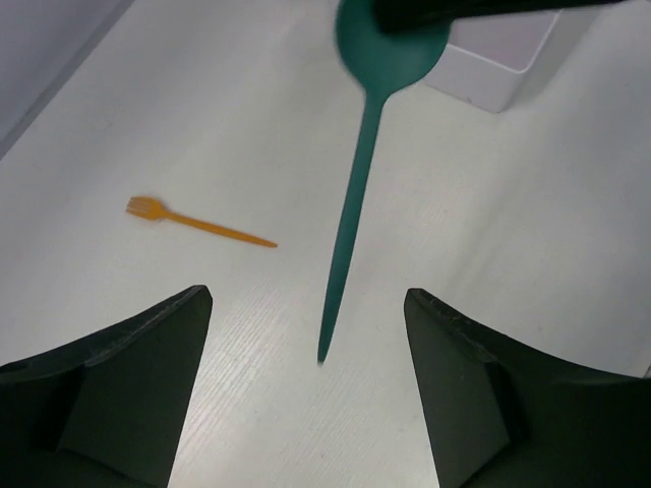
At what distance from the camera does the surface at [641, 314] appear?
approx. 14.1 in
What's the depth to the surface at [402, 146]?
approx. 16.5 in
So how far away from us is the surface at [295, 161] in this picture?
approx. 16.9 in
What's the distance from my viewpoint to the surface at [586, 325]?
approx. 14.3 in
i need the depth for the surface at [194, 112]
approx. 17.9 in
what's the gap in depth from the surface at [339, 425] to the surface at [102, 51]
approx. 4.7 in
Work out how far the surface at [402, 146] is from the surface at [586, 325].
approx. 9.7 in
